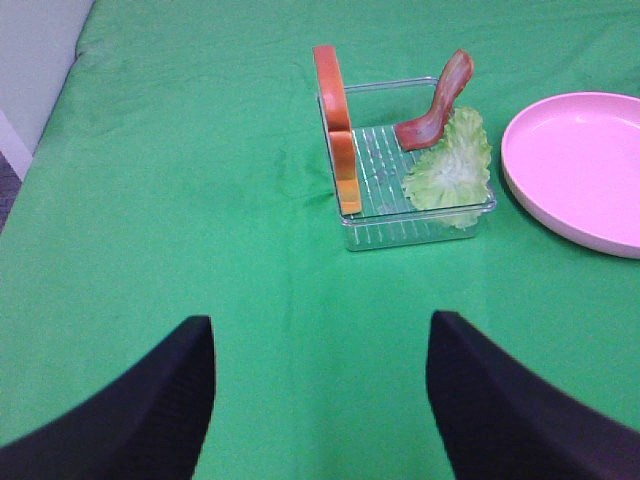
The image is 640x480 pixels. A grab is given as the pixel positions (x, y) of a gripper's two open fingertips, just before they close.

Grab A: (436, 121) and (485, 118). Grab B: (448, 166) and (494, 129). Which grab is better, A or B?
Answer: B

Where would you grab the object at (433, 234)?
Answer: [[411, 181], [508, 168]]

